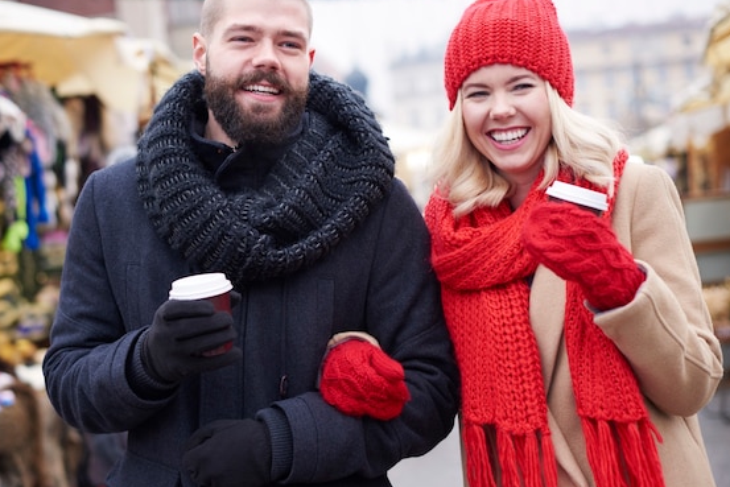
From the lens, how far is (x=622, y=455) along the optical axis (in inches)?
82.8

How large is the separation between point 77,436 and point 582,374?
12.5ft

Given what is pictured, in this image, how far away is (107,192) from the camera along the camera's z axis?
2329mm

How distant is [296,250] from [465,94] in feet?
2.32

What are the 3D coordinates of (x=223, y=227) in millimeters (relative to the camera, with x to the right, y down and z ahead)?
(-356, -40, 2107)

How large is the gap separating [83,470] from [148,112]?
2.53 meters

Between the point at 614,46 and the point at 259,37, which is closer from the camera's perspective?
the point at 259,37

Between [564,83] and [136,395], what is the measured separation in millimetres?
1427

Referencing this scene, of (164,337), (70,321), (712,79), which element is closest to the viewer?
(164,337)

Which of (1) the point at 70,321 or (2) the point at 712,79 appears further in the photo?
(2) the point at 712,79

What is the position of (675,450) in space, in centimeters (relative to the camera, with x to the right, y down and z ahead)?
(79, 53, 215)

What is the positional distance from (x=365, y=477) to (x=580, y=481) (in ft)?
1.79

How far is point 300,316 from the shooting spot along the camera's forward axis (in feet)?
7.18

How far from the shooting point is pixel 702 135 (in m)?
12.3

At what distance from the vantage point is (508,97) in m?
2.33

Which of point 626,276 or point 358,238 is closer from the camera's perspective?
point 626,276

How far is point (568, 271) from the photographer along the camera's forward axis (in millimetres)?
1901

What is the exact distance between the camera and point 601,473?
6.71ft

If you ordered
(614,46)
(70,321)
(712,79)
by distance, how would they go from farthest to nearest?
(614,46) → (712,79) → (70,321)

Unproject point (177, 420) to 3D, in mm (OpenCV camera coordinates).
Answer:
(-486, 459, 2167)

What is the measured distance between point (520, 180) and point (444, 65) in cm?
41

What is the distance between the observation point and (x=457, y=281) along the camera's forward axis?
2292 millimetres

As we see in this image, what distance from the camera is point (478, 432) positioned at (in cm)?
223
